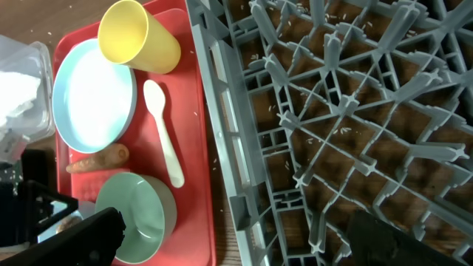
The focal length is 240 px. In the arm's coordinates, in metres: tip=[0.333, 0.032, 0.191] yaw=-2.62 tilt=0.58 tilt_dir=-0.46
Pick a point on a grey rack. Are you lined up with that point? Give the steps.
Grey rack: pixel (235, 97)
Going straight down, the gripper lands at: (292, 170)
Offset right in the image: about -0.053 m
Offset up in the image: about 0.079 m
Image right, in the arm's axes = (cos(yaw), sin(yaw)) = (cos(-2.62), sin(-2.62)) = (-0.867, -0.498)
Image up, in the arm's axes = (-sin(yaw), cos(yaw)) = (0.498, -0.867)
Move = offset right * image right + offset up * image up = -0.053 * (-0.867, -0.498) + 0.079 * (0.498, -0.867) = (0.085, -0.042) m
New position = tip + move = (0.333, 0.032) + (0.085, -0.042) = (0.418, -0.010) m
Distance to move = sqrt(0.085^2 + (-0.042)^2) = 0.095 m
Lined up (within 0.02 m)? 0.095 >= 0.02, so no
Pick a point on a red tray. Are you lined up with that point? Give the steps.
Red tray: pixel (188, 250)
Going straight down, the gripper lands at: (292, 170)
Offset right in the image: about -0.140 m
Offset up in the image: about -0.116 m
Image right, in the arm's axes = (cos(yaw), sin(yaw)) = (cos(-2.62), sin(-2.62)) = (-0.867, -0.498)
Image up, in the arm's axes = (-sin(yaw), cos(yaw)) = (0.498, -0.867)
Move = offset right * image right + offset up * image up = -0.140 * (-0.867, -0.498) + (-0.116) * (0.498, -0.867) = (0.064, 0.170) m
New position = tip + move = (0.333, 0.032) + (0.064, 0.170) = (0.397, 0.202) m
Distance to move = sqrt(0.064^2 + 0.170^2) = 0.182 m
Lined up (within 0.02 m)? 0.182 >= 0.02, so no
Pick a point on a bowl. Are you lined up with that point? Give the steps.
Bowl: pixel (137, 194)
Going straight down, the gripper lands at: (292, 170)
Offset right in the image: about -0.222 m
Offset up in the image: about -0.045 m
Image right, in the arm's axes = (cos(yaw), sin(yaw)) = (cos(-2.62), sin(-2.62)) = (-0.867, -0.498)
Image up, in the arm's axes = (-sin(yaw), cos(yaw)) = (0.498, -0.867)
Move = offset right * image right + offset up * image up = -0.222 * (-0.867, -0.498) + (-0.045) * (0.498, -0.867) = (0.170, 0.150) m
New position = tip + move = (0.333, 0.032) + (0.170, 0.150) = (0.503, 0.182) m
Distance to move = sqrt(0.170^2 + 0.150^2) = 0.227 m
Lined up (within 0.02 m)? 0.227 >= 0.02, so no
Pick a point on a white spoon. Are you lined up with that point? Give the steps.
White spoon: pixel (155, 97)
Going straight down, the gripper lands at: (292, 170)
Offset right in the image: about -0.192 m
Offset up in the image: about 0.097 m
Image right, in the arm's axes = (cos(yaw), sin(yaw)) = (cos(-2.62), sin(-2.62)) = (-0.867, -0.498)
Image up, in the arm's axes = (-sin(yaw), cos(yaw)) = (0.498, -0.867)
Move = offset right * image right + offset up * image up = -0.192 * (-0.867, -0.498) + 0.097 * (0.498, -0.867) = (0.215, 0.012) m
New position = tip + move = (0.333, 0.032) + (0.215, 0.012) = (0.548, 0.044) m
Distance to move = sqrt(0.215^2 + 0.012^2) = 0.215 m
Lined up (within 0.02 m)? 0.215 >= 0.02, so no
